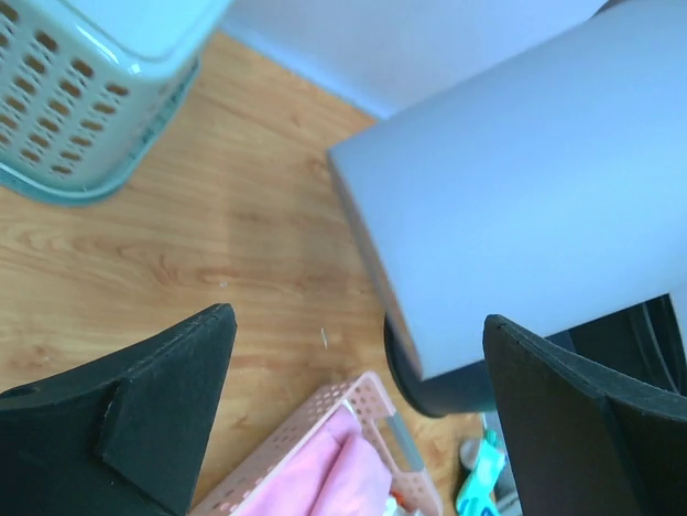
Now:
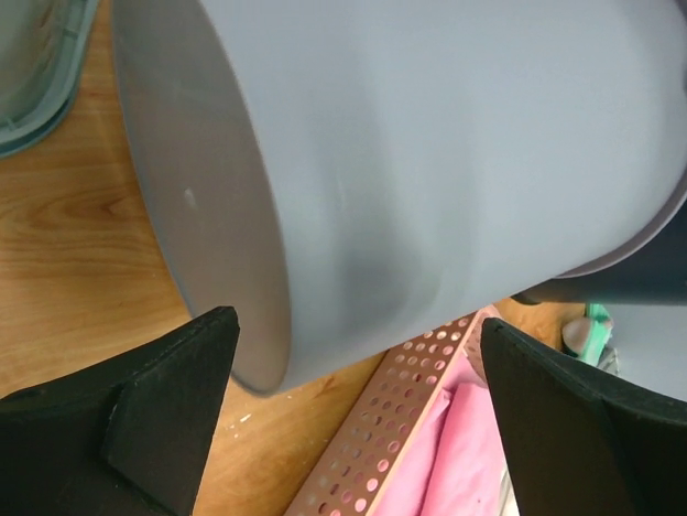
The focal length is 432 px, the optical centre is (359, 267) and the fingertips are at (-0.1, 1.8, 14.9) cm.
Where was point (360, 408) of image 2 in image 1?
[263, 445]
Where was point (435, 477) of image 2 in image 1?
[318, 506]
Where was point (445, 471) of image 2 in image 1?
[326, 500]
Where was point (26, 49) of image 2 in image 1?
[112, 153]
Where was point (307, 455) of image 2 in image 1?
[212, 476]
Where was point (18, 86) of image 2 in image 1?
[101, 170]
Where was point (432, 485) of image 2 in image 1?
[315, 512]
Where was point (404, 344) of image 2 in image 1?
[307, 402]
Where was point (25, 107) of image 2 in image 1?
[96, 183]
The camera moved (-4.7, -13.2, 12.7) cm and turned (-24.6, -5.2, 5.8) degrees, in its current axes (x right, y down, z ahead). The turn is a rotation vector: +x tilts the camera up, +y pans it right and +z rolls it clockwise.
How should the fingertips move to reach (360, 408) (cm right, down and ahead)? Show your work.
Same point in image 1: (263, 445)
Lens distortion: small
With the camera's turn undone = (263, 445) rotated by (24.6, 5.2, -5.8) degrees = (317, 255)
Shift in y = 255 - 408 = -153 px
Pixels from centre = 255 - 267 = -12 px
Depth = (focal length × move down - pixels from centre × move ahead) / shift = (432 × (-13.2) - (-12) × 12.7) / (-153) = (-5702.4 - (-152.4)) / (-153) = -5550 / (-153) = 36.3 cm
Right of the camera = (x - centre x) × depth / focal length = (360 - 359) × 36.3 / 432 = 0.1 cm
Down from the camera = (y - centre y) × depth / focal length = (408 - 267) × 36.3 / 432 = 11.8 cm
Offset = (right, down, depth) - fingertips = (0.1, 11.8, 36.3) - (-0.1, 1.8, 14.9) = (0.2, 10.0, 21.4) cm
Between the fingers? no
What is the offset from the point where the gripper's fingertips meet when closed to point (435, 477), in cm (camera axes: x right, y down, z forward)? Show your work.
Same point in image 1: (318, 506)
Lens distortion: small
With the camera's turn undone = (318, 506) rotated by (24.6, 5.2, -5.8) degrees = (373, 300)
Shift in y = 300 - 477 = -177 px
Pixels from centre = 300 - 267 = 33 px
Depth = (focal length × move down - pixels from centre × move ahead) / shift = (432 × (-13.2) - 33 × 12.7) / (-177) = (-5702.4 - 419.1) / (-177) = -6121.5 / (-177) = 34.6 cm
Right of the camera ≈ 6.2 cm
Down from the camera ≈ 17.0 cm
Offset = (right, down, depth) - fingertips = (6.2, 17.0, 34.6) - (-0.1, 1.8, 14.9) = (6.3, 15.2, 19.7) cm
Between the fingers? no
